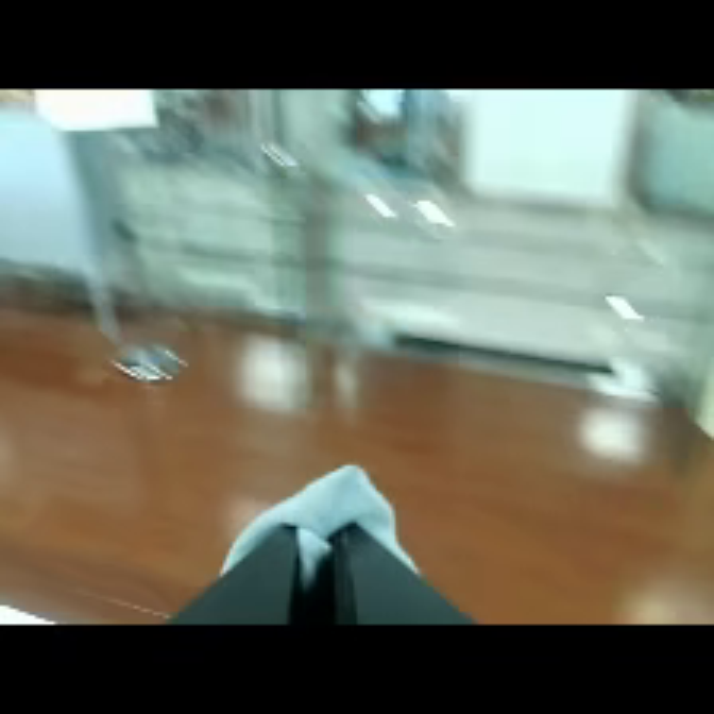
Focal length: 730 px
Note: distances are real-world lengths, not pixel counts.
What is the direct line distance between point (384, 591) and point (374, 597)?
0.1 in
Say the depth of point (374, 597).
5.6 in
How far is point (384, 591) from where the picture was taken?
5.7 in
